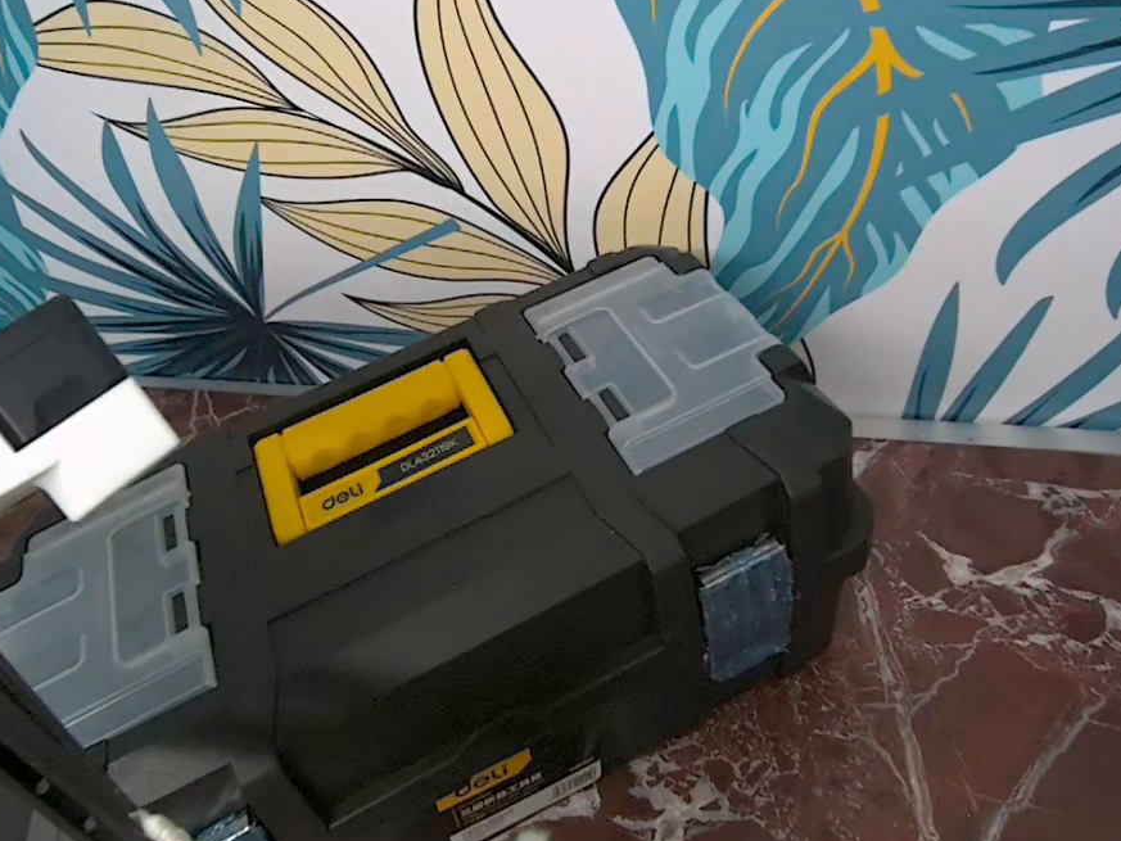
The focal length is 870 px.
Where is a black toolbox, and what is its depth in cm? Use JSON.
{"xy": [456, 579], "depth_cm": 36.8}
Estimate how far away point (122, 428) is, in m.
0.212
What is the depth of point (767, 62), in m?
0.497
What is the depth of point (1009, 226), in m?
0.524
